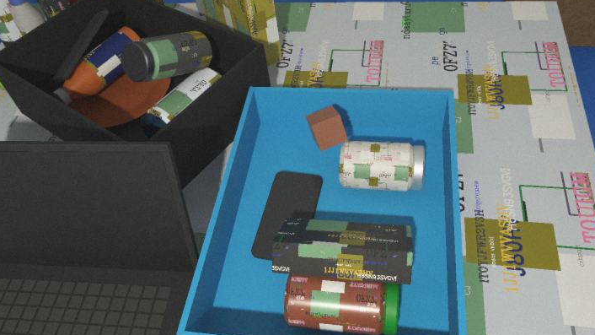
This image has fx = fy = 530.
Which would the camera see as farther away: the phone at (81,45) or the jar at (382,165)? the phone
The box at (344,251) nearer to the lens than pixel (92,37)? yes
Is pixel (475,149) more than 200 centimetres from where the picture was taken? no
